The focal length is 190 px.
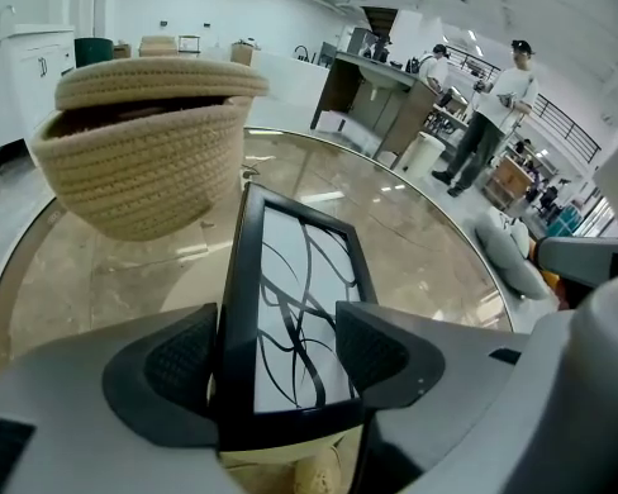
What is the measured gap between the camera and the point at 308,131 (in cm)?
160.9

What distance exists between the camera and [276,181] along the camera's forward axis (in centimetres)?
33.3

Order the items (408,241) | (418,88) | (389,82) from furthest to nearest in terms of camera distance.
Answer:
1. (389,82)
2. (418,88)
3. (408,241)

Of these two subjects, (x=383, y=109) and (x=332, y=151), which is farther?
(x=383, y=109)

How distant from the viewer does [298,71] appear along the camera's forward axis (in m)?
1.820

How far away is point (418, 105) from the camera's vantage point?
3.508 feet

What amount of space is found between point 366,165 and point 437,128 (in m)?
4.634

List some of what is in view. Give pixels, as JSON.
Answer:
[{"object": "person", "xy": [498, 108]}]

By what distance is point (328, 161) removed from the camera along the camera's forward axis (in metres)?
0.353

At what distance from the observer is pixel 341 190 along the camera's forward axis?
1.205ft

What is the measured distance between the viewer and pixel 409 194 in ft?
1.159

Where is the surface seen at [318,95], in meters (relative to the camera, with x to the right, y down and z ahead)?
(0.210, -2.145, 2.242)

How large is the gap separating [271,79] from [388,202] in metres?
3.033

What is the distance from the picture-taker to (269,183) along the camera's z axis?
32.7 cm

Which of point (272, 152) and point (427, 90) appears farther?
point (427, 90)

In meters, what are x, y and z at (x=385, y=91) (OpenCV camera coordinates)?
(0.760, -1.362, 1.370)

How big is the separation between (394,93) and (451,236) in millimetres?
1709

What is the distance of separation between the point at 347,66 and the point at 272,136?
1.709m
